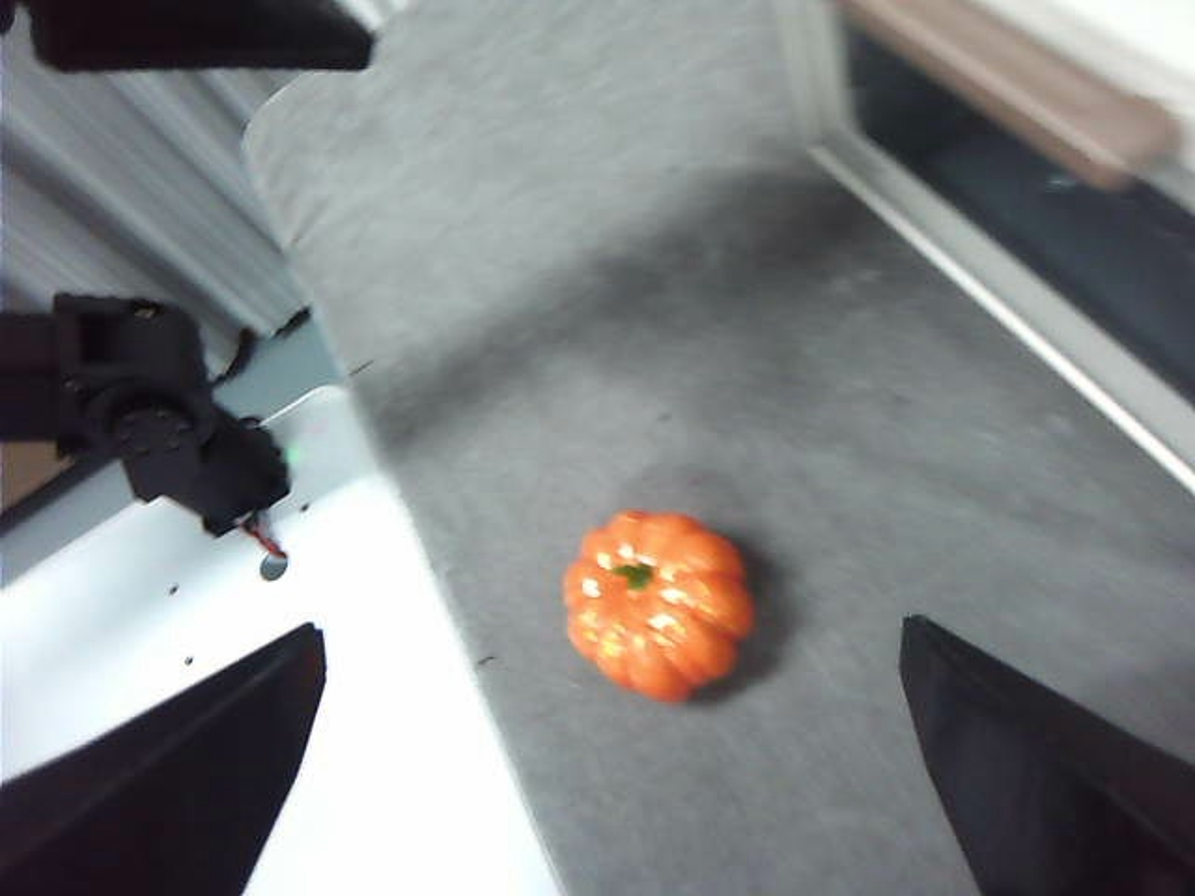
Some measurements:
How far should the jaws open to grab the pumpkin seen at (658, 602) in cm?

8.3 centimetres

